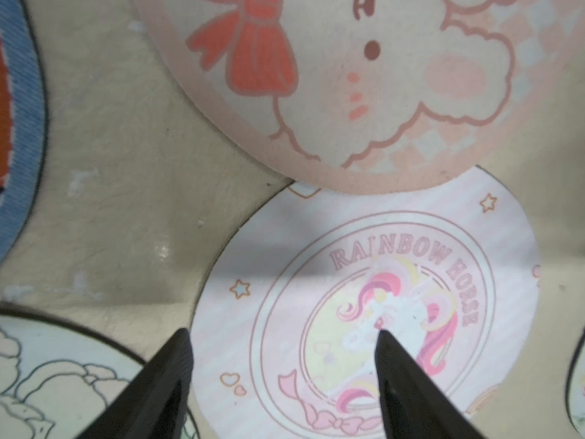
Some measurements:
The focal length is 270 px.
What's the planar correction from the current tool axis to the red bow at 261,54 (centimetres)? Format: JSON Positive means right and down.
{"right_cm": -1.1, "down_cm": -8.6}
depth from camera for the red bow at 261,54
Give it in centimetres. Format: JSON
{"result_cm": 8.8}
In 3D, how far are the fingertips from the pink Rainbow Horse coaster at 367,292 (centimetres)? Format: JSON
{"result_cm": 4.5}
